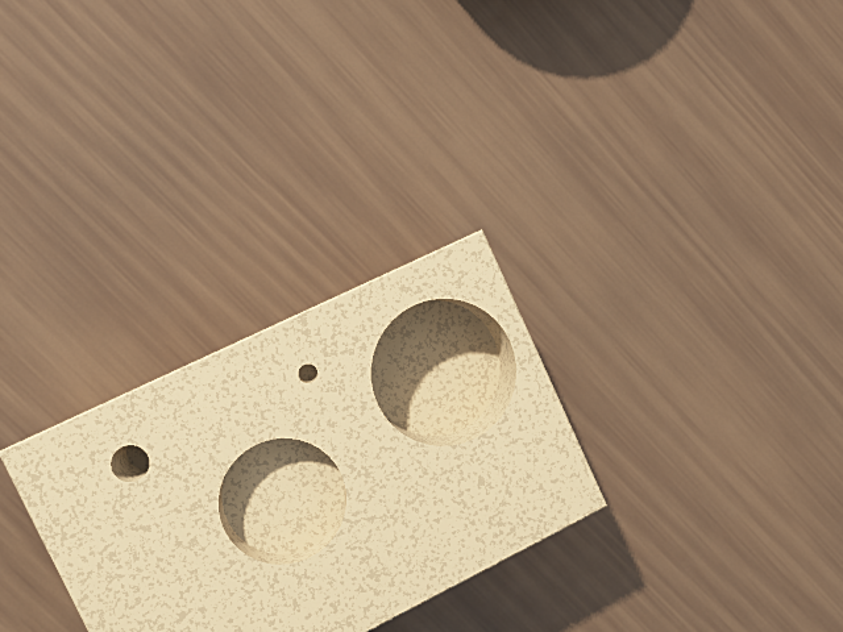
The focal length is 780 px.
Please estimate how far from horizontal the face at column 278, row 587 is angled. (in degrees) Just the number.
0
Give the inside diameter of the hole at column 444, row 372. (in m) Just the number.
0.04
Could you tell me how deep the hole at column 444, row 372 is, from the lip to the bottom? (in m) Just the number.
0.02
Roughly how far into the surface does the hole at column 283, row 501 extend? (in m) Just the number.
0.01
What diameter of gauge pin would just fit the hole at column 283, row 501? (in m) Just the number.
0.03
